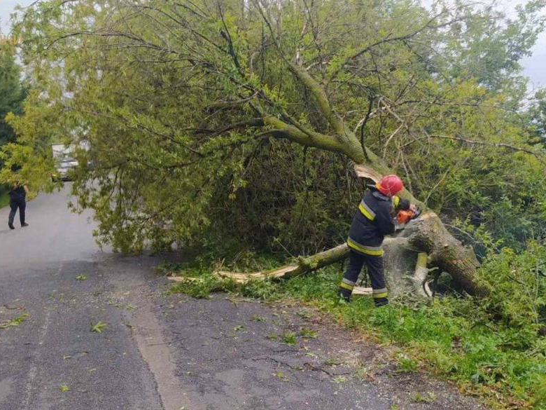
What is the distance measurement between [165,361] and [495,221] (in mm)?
6625

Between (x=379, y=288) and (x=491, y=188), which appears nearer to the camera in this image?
(x=379, y=288)

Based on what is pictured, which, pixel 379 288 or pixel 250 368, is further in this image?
pixel 379 288

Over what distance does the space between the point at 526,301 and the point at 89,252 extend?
8.13 metres

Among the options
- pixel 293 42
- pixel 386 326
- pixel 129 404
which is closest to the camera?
pixel 129 404

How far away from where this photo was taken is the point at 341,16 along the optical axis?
918 cm

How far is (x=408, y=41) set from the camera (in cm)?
878

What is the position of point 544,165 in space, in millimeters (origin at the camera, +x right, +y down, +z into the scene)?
(4078, -588, 8341)

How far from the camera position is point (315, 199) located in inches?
346

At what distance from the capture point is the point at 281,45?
8.48 metres

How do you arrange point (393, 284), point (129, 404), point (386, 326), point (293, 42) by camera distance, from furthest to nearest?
point (293, 42), point (393, 284), point (386, 326), point (129, 404)

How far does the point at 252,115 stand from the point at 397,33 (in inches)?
106

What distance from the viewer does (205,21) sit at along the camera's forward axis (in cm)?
796

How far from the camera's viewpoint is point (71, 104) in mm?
9503

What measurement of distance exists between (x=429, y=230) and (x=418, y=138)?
2.21 metres

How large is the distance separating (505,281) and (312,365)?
8.39 feet

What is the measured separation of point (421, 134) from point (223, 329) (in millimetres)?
4560

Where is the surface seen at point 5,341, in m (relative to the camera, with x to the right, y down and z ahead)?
(-2.64, 1.35, 5.70)

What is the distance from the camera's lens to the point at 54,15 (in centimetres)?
824

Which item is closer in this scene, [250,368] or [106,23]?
[250,368]

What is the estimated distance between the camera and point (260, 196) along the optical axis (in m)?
9.29

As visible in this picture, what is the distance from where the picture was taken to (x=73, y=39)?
9.05 metres

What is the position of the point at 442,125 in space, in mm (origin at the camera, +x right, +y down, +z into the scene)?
(2652, -1241, 8787)
